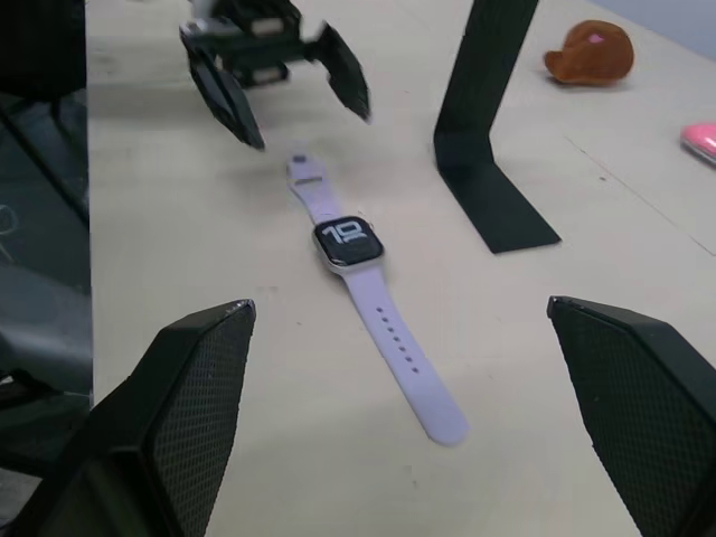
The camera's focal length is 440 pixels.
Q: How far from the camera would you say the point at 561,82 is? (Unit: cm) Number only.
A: 48.2
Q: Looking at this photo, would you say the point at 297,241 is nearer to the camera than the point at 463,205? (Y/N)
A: Y.
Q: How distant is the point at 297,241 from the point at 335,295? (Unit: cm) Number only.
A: 4.5
